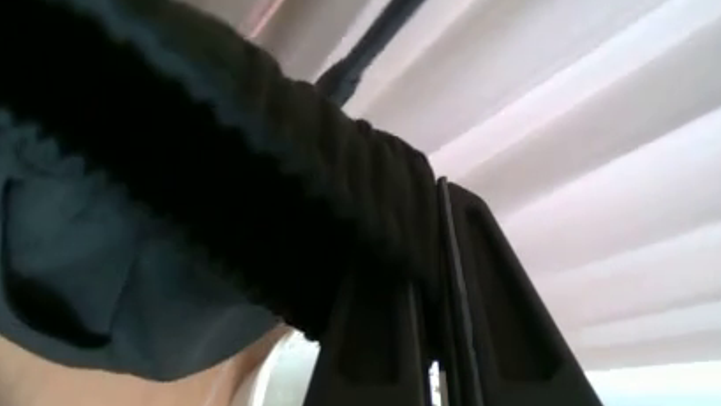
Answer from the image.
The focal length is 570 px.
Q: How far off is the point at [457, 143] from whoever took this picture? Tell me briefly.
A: Looks like 94.8 centimeters.
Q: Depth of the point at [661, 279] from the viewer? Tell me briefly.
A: 104.9 centimeters, roughly.
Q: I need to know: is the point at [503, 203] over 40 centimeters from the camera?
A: yes
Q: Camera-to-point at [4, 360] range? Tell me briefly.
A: 104.6 centimeters from the camera.
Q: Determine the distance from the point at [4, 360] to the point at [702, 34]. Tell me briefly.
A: My estimate is 120.0 centimeters.
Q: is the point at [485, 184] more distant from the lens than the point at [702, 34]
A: yes
